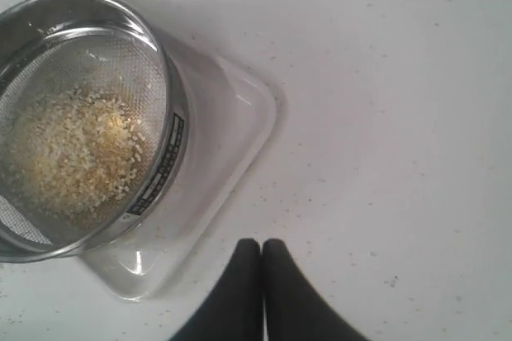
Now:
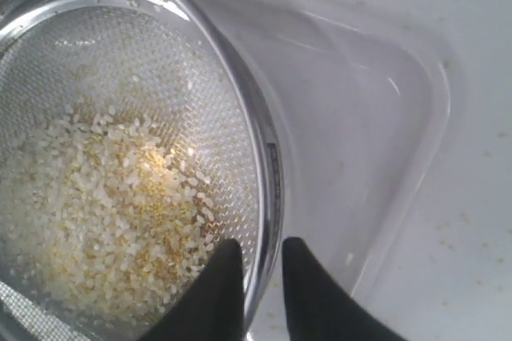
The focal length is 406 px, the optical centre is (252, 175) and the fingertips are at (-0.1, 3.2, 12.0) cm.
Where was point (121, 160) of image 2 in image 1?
[97, 117]
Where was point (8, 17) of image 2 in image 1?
[59, 29]
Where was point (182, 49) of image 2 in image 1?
[151, 68]
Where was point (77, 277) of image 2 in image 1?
[47, 177]
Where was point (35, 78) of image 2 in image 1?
[62, 65]
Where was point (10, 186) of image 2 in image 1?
[23, 121]
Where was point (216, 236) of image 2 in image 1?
[139, 170]
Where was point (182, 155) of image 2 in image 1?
[133, 123]
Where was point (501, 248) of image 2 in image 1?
[288, 204]
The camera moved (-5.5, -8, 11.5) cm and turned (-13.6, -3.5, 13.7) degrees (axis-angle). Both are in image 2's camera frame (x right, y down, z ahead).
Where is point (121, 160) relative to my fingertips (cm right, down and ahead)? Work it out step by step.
In image 1: (97, 117)
Lens distortion: small
With the camera's turn undone = (97, 117) rotated by (13.6, 3.5, -13.7) degrees = (96, 55)
Shift in y = 55 - 160 = -105 px
Pixels from centre = 55 - 175 = -120 px
Depth = (focal length * move down - pixels from centre * move ahead) / shift = (406 * (-8) - (-120) * 11.5) / (-105) = (-3248 - (-1380)) / (-105) = -1868 / (-105) = 17.8 cm
Right of the camera = (x - centre x) * depth / focal length = (121 - 252) * 17.8 / 406 = -5.7 cm
Down from the camera = (y - centre y) * depth / focal length = (160 - 175) * 17.8 / 406 = -0.7 cm
From the fingertips = (right, down, depth) - fingertips = (-5.7, -0.7, 17.8) - (-0.1, 3.2, 12.0) = (-5.6, -3.9, 5.8) cm
Would the fingertips close on that exact spot? no
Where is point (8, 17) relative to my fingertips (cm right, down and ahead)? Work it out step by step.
In image 1: (59, 29)
Lens distortion: small
With the camera's turn undone = (59, 29) rotated by (13.6, 3.5, -13.7) degrees = (27, -31)
Shift in y = -31 - 17 = -48 px
Pixels from centre = -31 - 175 = -206 px
Depth = (focal length * move down - pixels from centre * move ahead) / shift = (406 * (-8) - (-206) * 11.5) / (-48) = (-3248 - (-2369)) / (-48) = -879 / (-48) = 18.3 cm
Right of the camera: about -10.9 cm
Down from the camera: about -7.0 cm
From the fingertips = (right, down, depth) - fingertips = (-10.9, -7.0, 18.3) - (-0.1, 3.2, 12.0) = (-10.8, -10.2, 6.3) cm
Would the fingertips close on that exact spot? no
